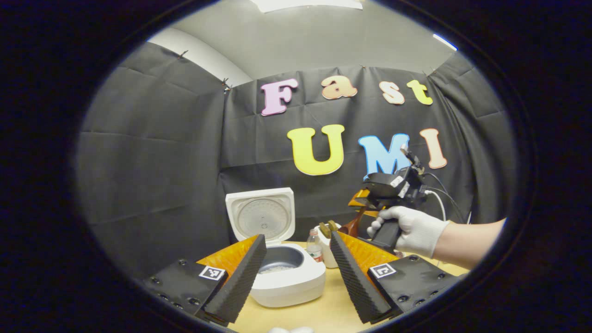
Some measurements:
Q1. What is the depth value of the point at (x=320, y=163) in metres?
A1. approximately 0.891 metres

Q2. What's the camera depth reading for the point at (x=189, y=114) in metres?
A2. approximately 0.719 metres

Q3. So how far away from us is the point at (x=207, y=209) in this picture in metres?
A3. approximately 0.801 metres

